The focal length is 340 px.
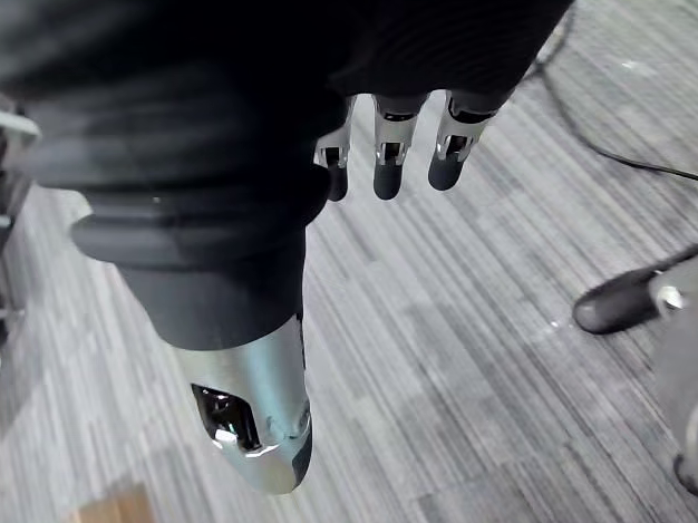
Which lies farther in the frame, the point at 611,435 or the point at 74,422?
the point at 74,422

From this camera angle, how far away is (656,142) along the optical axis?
53.4 cm

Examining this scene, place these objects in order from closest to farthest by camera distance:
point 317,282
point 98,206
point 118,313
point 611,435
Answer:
point 98,206, point 611,435, point 317,282, point 118,313

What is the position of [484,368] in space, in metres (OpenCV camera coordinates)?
(0.228, 0.180, 0.579)

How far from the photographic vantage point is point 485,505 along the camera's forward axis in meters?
0.55

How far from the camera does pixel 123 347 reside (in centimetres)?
125.3

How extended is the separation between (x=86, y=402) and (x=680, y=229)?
1.91 m

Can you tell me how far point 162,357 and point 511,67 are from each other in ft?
4.17

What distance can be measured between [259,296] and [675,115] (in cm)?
72.3

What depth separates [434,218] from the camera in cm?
65.8

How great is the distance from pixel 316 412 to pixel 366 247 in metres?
0.38

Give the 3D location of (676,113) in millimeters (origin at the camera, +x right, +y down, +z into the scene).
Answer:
(491, -222, 526)

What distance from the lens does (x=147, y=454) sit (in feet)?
3.62

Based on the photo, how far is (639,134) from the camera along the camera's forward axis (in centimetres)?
54.6

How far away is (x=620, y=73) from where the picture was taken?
56.9cm

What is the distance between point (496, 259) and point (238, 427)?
58.9 cm

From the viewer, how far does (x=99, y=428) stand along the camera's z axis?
1.30 metres

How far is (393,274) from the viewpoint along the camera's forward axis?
68.6 centimetres

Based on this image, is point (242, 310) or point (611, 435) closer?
point (242, 310)

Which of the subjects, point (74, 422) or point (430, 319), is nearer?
point (430, 319)

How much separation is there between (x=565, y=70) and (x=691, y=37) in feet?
0.56

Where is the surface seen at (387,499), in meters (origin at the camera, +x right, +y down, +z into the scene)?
(0.073, 0.447, 0.633)

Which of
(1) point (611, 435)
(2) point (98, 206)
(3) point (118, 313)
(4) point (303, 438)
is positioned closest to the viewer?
(2) point (98, 206)
